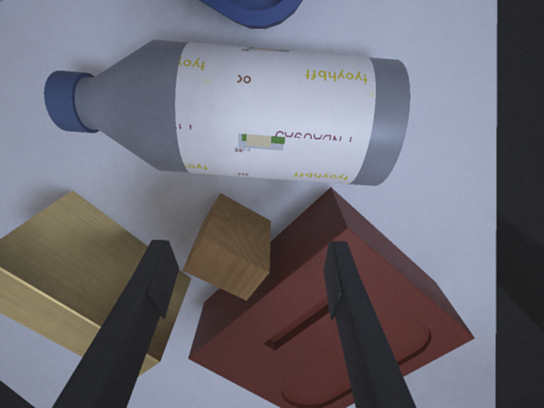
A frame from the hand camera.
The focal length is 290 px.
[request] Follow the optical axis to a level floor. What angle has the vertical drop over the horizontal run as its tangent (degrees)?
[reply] 63
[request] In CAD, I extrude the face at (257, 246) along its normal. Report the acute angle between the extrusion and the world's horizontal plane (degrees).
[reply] 0
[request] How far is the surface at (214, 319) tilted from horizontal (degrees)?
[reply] 90
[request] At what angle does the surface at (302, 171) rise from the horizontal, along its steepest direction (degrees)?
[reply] 37
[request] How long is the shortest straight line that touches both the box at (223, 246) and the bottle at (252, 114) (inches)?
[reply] 1.2
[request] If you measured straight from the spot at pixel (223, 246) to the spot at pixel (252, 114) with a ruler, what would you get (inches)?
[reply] 3.0
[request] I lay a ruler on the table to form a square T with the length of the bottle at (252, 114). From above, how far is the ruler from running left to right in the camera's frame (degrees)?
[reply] 87
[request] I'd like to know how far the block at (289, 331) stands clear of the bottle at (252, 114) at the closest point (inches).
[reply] 0.7
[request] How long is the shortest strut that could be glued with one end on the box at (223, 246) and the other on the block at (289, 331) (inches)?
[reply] 0.3
